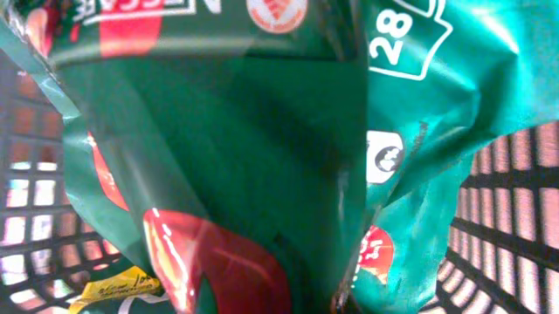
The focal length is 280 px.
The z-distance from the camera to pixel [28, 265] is 23.1 cm.
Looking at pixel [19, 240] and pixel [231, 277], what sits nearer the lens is pixel [231, 277].
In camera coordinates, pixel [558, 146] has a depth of 14.3 cm.
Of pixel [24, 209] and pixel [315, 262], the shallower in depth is pixel [315, 262].
